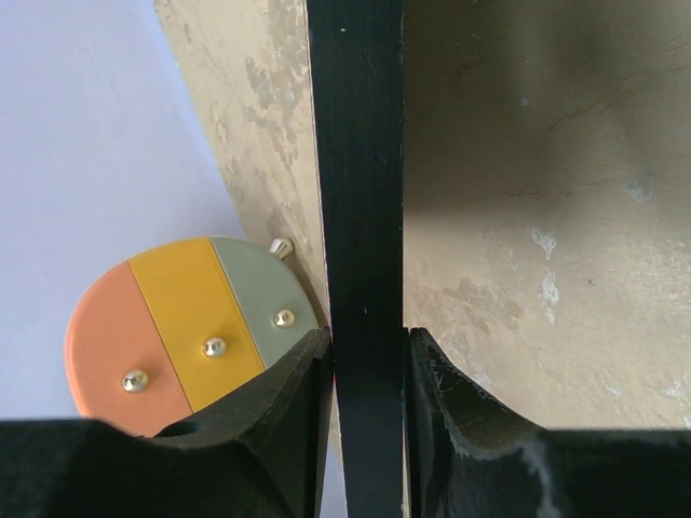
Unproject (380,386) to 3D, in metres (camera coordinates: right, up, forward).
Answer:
(0.010, -0.036, 0.129)

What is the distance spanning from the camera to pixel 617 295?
0.854ft

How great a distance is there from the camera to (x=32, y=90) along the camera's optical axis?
2.000ft

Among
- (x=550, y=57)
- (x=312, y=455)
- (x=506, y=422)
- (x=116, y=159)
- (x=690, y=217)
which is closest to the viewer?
(x=506, y=422)

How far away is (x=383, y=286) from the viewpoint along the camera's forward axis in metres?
0.117

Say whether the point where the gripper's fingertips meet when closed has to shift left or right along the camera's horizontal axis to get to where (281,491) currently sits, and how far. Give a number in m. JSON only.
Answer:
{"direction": "left", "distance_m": 0.018}

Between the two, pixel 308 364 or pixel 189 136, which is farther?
pixel 189 136

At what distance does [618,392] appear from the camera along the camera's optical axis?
10.98 inches

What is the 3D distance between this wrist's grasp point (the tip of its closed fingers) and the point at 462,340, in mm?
251

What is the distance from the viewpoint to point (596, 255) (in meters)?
0.263

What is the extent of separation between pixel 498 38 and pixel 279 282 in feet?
1.117

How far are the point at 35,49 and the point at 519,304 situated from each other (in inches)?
25.95

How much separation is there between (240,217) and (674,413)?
550mm

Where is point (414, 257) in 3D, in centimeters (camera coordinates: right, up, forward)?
(6.0, 0.1, 39.5)

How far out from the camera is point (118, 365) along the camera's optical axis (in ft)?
1.428

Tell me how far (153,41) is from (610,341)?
0.706 metres

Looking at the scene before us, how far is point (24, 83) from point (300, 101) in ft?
1.251

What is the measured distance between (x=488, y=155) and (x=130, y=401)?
371 mm

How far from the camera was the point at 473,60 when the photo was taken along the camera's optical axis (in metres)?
0.291

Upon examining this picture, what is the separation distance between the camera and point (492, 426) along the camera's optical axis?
7.3cm

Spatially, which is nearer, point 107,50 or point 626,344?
point 626,344

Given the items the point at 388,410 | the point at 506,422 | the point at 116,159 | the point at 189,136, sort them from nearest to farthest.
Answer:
the point at 506,422, the point at 388,410, the point at 116,159, the point at 189,136

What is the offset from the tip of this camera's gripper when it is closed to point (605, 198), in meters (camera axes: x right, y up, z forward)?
(0.139, 0.061, 0.101)

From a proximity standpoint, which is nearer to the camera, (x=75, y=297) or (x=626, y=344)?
(x=626, y=344)

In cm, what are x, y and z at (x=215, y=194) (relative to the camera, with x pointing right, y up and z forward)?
(-18.6, 9.3, 69.7)

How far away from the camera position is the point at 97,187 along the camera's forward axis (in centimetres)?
62.5

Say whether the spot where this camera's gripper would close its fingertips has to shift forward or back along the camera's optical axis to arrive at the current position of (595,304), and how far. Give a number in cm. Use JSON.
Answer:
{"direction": "forward", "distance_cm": 12.6}
